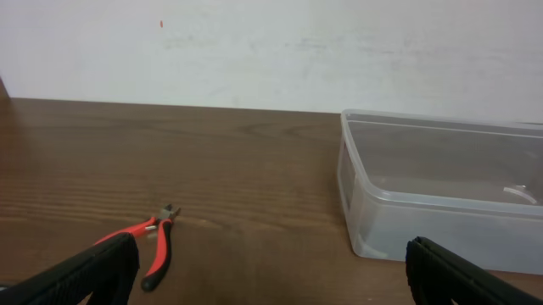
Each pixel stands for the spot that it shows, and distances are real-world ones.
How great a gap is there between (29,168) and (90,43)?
27.9 cm

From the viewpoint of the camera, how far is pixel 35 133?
476 millimetres

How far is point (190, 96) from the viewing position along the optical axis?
23.23 inches

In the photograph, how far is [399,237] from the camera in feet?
0.857

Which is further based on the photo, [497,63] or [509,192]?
[497,63]

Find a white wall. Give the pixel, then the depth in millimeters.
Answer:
(271, 51), 536 millimeters

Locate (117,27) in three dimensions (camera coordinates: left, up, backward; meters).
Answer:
(0.297, 0.240, -0.520)

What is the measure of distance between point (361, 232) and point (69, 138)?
0.487 metres

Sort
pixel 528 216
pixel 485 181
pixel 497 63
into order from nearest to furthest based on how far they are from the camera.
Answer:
pixel 528 216, pixel 485 181, pixel 497 63

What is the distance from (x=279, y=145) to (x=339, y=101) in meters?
0.194

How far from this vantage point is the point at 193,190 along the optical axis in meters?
0.372

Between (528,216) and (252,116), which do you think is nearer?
(528,216)

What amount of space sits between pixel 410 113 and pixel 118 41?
0.625m

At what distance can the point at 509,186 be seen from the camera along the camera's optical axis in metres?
0.413

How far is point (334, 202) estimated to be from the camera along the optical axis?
368 millimetres

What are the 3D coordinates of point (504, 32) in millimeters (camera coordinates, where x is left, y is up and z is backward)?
(-444, 232, -523)

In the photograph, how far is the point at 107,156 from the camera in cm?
42.8

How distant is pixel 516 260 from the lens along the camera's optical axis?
0.274 metres
